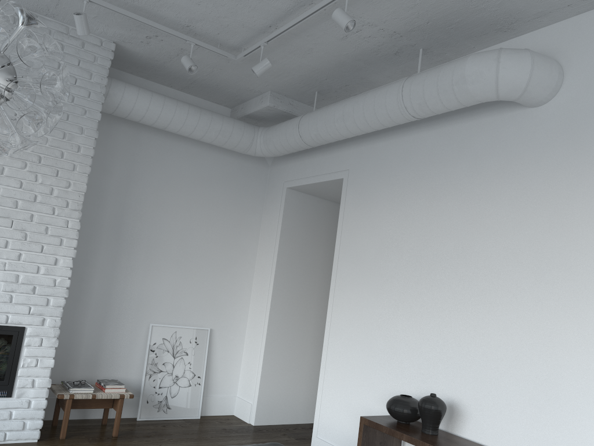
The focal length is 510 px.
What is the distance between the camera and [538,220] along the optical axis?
3.07 metres

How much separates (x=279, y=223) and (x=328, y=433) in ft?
7.05

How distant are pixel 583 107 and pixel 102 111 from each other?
371 centimetres

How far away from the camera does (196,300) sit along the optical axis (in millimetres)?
5268

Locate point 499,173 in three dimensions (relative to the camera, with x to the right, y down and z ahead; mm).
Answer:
(1315, -323, 3347)

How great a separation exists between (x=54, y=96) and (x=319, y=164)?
11.3ft

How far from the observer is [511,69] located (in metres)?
3.03

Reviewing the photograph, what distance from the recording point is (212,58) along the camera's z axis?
172 inches

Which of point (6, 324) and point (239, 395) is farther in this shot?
point (239, 395)

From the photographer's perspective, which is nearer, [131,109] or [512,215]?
[512,215]

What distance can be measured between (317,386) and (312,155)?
8.19ft

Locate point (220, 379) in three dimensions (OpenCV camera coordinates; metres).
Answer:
(-0.80, 1.64, 5.39)

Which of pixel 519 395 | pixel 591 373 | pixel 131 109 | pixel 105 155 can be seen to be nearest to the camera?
pixel 591 373

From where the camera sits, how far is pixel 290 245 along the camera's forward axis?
547 cm

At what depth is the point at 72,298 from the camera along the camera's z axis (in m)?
4.60

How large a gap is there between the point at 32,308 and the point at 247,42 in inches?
103

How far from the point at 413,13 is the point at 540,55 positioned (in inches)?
32.4

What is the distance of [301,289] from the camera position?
553 centimetres

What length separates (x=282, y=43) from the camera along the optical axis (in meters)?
3.95

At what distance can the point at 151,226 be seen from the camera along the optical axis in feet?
16.5

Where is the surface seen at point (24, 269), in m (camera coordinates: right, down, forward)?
(-2.05, 0.35, 3.86)

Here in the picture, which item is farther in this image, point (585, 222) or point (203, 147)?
point (203, 147)

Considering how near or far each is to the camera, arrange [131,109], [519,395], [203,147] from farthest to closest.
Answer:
[203,147]
[131,109]
[519,395]
